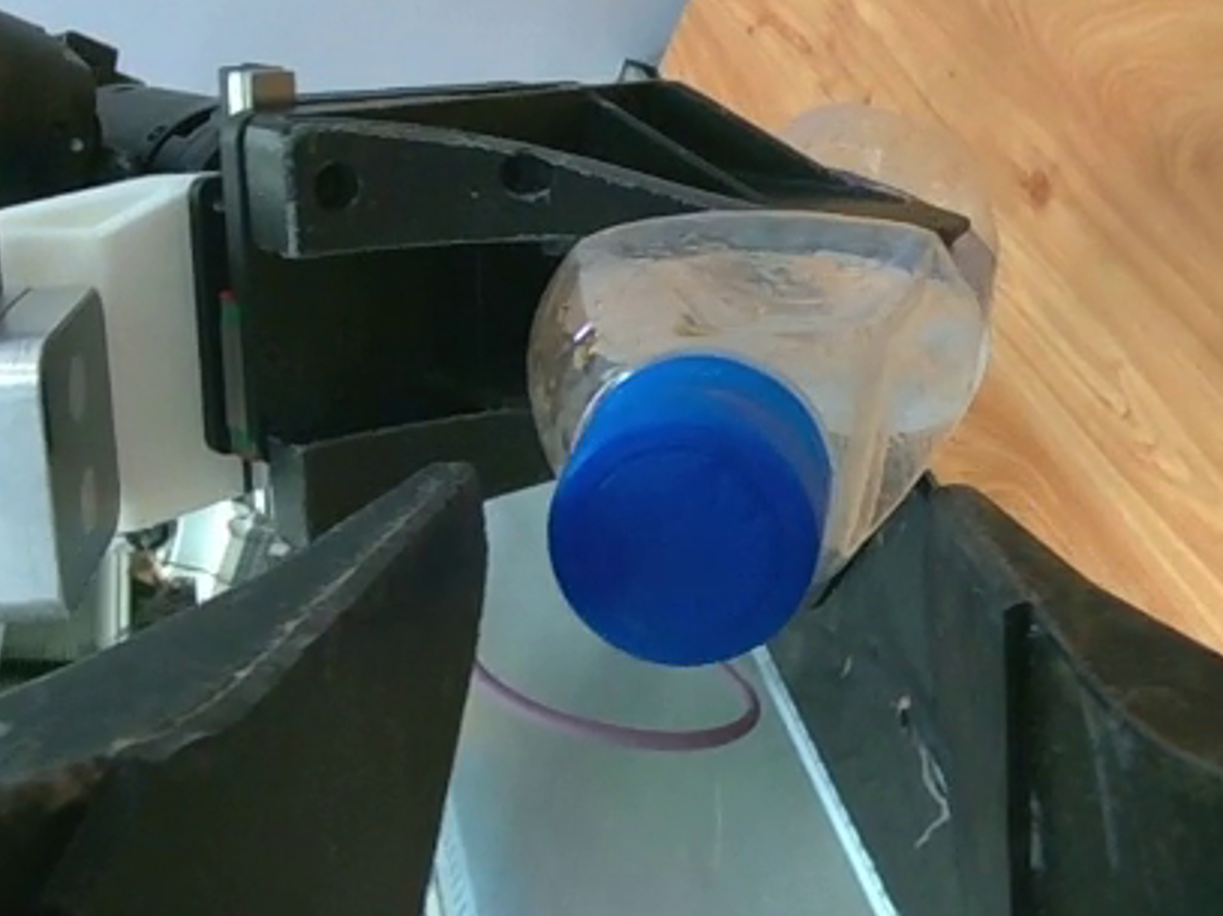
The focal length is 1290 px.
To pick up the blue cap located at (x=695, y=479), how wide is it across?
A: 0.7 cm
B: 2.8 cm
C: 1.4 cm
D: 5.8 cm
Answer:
B
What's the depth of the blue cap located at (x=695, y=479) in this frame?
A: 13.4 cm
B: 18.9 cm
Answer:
A
